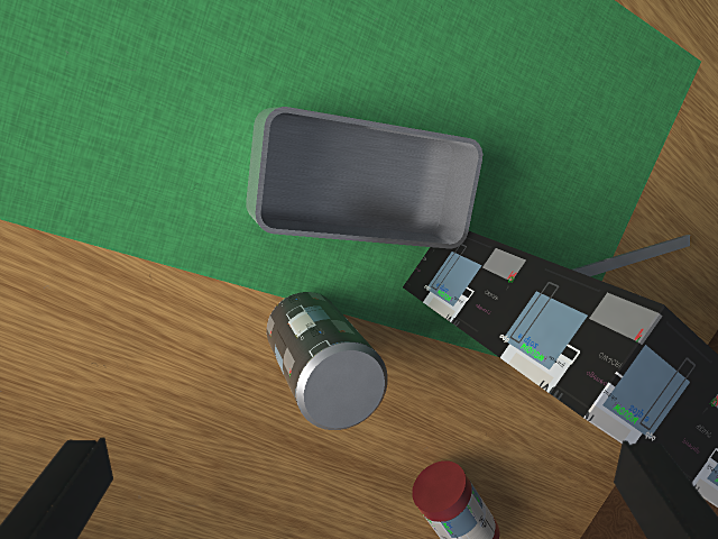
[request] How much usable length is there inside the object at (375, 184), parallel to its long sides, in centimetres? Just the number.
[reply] 17.1
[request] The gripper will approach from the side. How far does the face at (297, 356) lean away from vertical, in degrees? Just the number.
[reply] 0
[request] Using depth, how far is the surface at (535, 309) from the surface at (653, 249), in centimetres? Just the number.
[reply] 31.8
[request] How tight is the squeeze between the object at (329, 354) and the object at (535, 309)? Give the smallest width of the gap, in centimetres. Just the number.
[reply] 6.6
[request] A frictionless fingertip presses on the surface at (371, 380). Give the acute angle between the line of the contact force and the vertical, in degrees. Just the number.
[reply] 0
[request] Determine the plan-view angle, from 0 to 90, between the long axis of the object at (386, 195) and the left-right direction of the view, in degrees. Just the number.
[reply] 9
